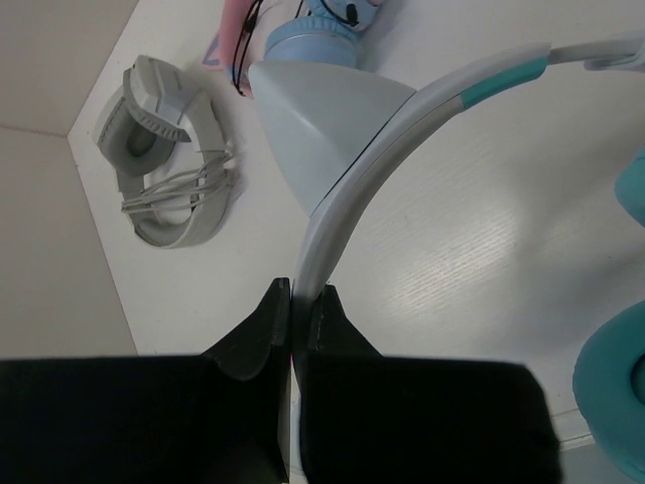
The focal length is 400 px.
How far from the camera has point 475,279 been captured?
0.315 m

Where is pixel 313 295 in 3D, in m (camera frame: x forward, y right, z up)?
(0.121, -0.003, -0.015)

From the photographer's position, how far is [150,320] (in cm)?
59.1

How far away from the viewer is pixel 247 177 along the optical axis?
1.508 feet

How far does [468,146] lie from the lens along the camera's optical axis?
314 mm

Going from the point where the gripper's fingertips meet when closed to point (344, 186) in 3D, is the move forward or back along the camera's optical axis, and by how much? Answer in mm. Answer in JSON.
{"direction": "back", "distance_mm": 34}

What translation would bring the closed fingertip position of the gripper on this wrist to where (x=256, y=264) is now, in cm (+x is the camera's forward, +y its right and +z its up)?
(30.7, -7.0, -0.5)

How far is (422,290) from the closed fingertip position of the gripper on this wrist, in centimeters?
21.3

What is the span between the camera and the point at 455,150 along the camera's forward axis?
32.0cm

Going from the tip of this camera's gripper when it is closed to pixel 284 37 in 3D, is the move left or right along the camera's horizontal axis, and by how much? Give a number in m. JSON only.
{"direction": "left", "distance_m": 0.025}

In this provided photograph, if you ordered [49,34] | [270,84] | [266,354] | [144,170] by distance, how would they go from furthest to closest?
[49,34]
[144,170]
[270,84]
[266,354]

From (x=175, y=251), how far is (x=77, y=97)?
368 mm

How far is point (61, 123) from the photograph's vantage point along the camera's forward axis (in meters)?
0.707

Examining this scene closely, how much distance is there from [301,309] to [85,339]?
1.919 ft

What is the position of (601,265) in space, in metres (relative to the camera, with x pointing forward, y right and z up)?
(0.265, 0.189, -0.014)

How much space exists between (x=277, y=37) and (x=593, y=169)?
25.9cm

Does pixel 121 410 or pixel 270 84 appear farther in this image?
pixel 270 84

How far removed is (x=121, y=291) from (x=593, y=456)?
2.080 feet

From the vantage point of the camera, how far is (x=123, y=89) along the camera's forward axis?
1.478 ft

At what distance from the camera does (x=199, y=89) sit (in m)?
0.465

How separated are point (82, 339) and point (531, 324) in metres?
0.586

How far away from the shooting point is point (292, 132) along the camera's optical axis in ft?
0.395

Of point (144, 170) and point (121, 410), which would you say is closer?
point (121, 410)

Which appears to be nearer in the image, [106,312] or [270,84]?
[270,84]

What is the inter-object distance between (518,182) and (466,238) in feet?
0.187

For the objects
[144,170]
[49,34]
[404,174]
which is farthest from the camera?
[49,34]

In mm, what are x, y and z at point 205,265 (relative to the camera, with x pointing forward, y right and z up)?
(510, -151, -26)
